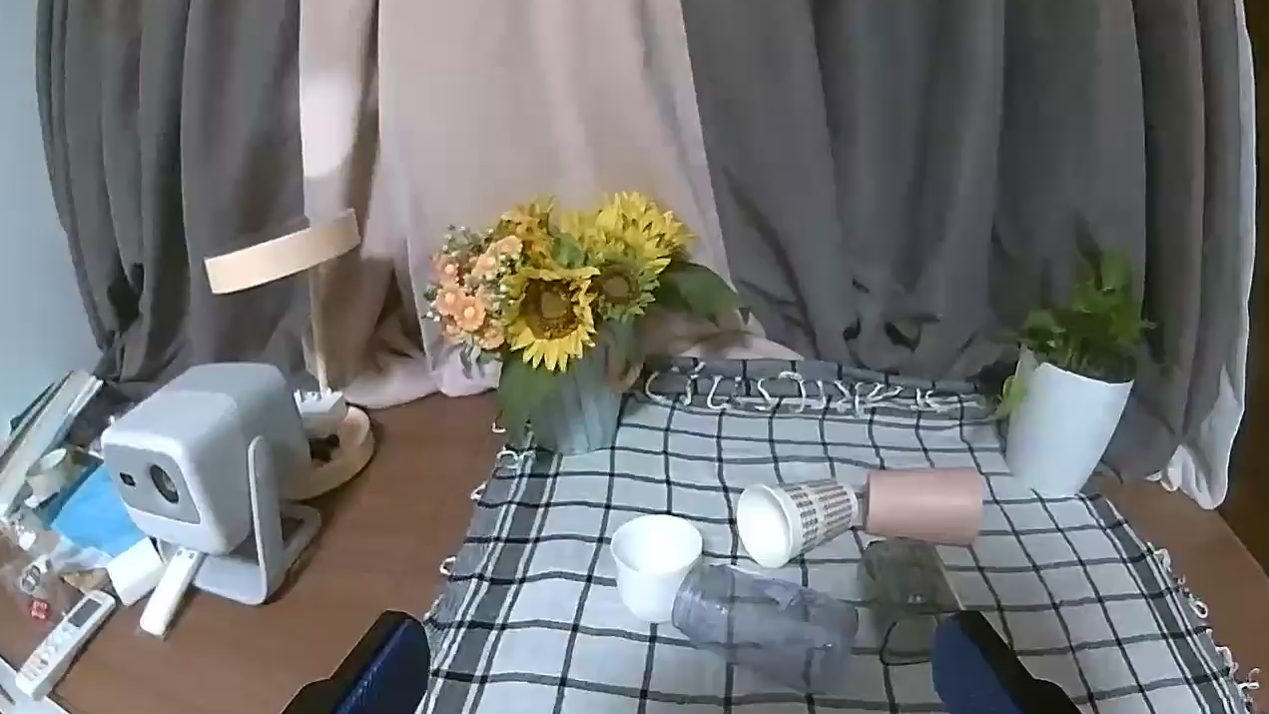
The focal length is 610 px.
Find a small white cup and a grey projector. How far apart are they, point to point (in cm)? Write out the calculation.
Small white cup: pixel (654, 563), depth ≈ 47.0 cm
Grey projector: pixel (203, 478), depth ≈ 36.7 cm
Difference across the image ≈ 35.3 cm
Depth difference = 47.0 − 36.7 = 10.3 cm
Straight-line distance = √(difference across the image² + depth difference²) = √(35.3² + 10.3²) = 36.8 cm
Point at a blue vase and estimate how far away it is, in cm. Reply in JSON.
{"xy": [576, 409], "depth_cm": 64.0}
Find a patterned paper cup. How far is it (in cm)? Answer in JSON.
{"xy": [799, 518], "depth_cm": 49.3}
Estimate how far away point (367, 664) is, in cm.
8.4
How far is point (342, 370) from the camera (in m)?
0.768
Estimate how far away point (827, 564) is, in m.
0.520
